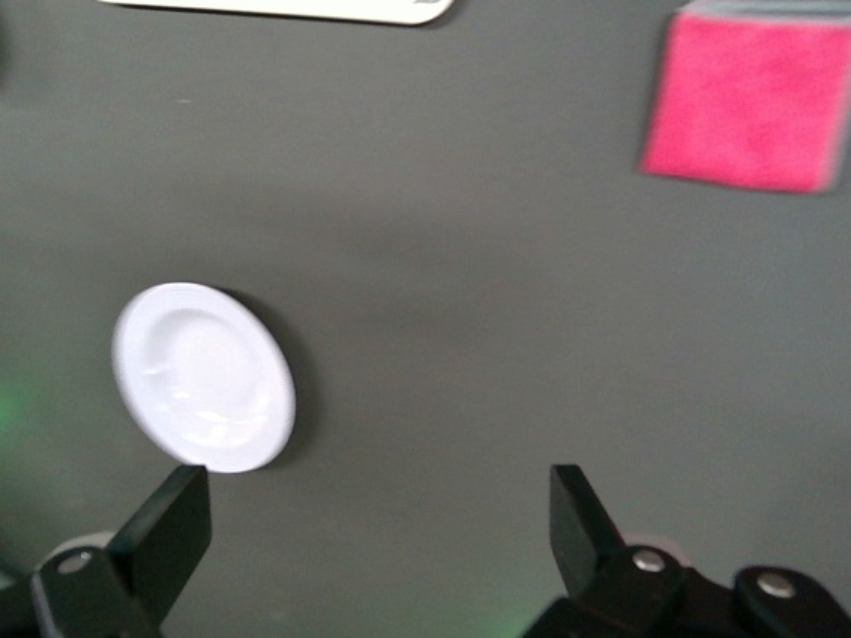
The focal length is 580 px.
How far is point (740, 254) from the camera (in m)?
0.44
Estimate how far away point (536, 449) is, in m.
0.54
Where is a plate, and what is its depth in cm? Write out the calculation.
Position in the image: (203, 377)
Edges: (128, 303), (278, 453)
Apparent span = sqrt((278 - 128)**2 + (453 - 303)**2) = 212 px
True span ~ 22.8 cm
Depth = focal length * true span / apparent span = 580 * 22.8 / 212 = 62.4 cm
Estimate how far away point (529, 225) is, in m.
0.49
